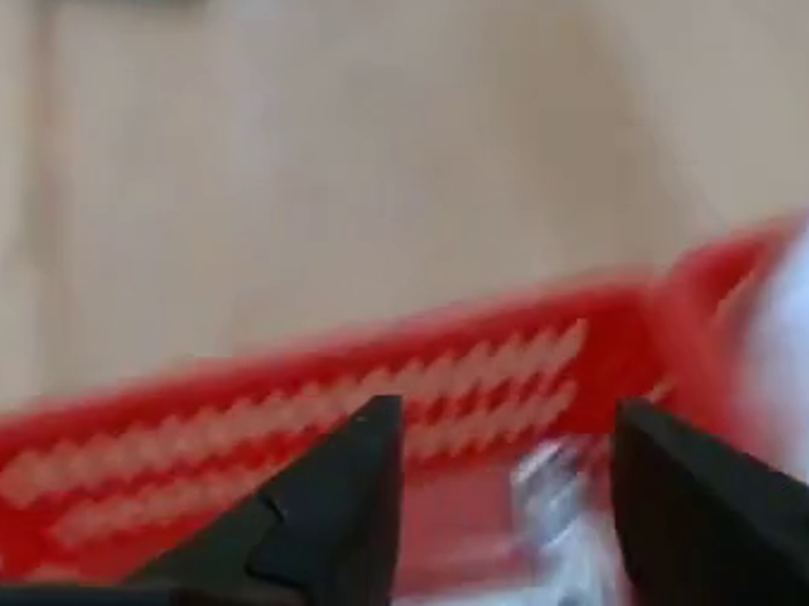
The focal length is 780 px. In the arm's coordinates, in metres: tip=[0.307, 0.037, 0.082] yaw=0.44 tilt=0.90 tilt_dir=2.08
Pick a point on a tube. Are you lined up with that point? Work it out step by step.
Tube: at (549, 556)
Going straight down, the gripper lands at: (501, 551)
Error right in the image ≈ 0.010 m
Error up in the image ≈ -0.002 m
Image right, in the arm's axes = (cos(yaw), sin(yaw)) = (cos(0.44), sin(0.44)) = (0.905, 0.426)
Image up, in the arm's axes = (-sin(yaw), cos(yaw)) = (-0.426, 0.905)
Move = error right × image right + error up × image up = 0.010 × (0.905, 0.426) + (-0.002) × (-0.426, 0.905) = (0.010, 0.002) m
Goal = tip + move = (0.307, 0.037) + (0.010, 0.002) = (0.317, 0.039) m
Length of the move = √(0.010² + 0.002²) = 0.010 m
Lined up (within 0.02 m)? 0.010 < 0.02, so yes
